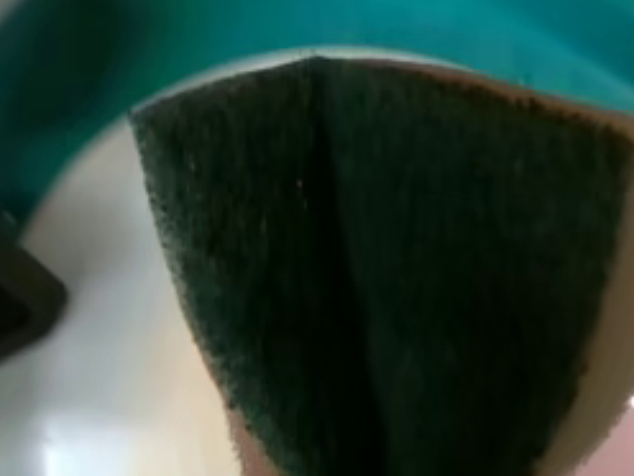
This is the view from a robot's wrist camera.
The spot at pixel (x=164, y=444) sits 222 millimetres from the camera.
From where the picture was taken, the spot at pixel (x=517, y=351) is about 71 millimetres away.
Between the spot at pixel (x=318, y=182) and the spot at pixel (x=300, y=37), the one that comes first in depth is the spot at pixel (x=318, y=182).
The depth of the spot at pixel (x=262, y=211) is 75 millimetres.
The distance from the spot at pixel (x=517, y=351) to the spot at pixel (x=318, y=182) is 23 millimetres.
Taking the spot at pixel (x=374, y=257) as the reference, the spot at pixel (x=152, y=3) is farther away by 164 millimetres.
